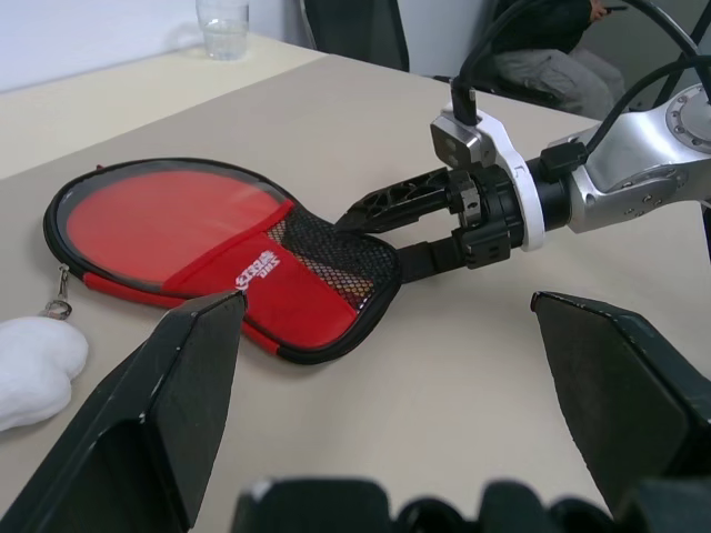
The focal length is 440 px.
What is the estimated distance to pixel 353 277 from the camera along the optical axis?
297mm

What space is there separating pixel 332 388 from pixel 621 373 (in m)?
0.196

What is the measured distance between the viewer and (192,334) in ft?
0.235

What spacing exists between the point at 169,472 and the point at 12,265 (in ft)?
1.001

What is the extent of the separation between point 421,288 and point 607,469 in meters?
0.248

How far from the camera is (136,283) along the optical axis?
278 millimetres

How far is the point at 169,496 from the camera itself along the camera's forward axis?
0.064m

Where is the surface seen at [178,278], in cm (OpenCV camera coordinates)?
(-11.6, 0.6, 28.5)

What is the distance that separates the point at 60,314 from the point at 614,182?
333 mm

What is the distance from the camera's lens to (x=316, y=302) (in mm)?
277

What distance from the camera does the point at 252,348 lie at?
0.266 meters

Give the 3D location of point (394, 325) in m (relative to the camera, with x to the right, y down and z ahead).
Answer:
(0.026, 0.038, 0.293)

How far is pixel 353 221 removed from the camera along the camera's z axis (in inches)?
10.97

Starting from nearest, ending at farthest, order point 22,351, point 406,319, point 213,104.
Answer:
point 22,351, point 406,319, point 213,104

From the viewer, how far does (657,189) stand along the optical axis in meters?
0.243

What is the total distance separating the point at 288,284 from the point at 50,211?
0.188 m

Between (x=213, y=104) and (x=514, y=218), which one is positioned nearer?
(x=514, y=218)

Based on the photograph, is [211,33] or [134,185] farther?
[211,33]

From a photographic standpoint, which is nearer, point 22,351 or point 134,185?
point 22,351

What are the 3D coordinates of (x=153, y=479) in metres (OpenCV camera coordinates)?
(-0.029, 0.031, 0.063)

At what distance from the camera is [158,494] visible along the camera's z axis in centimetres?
6.4

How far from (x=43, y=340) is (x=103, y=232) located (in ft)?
0.406

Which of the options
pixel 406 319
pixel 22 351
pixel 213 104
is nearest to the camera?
pixel 22 351
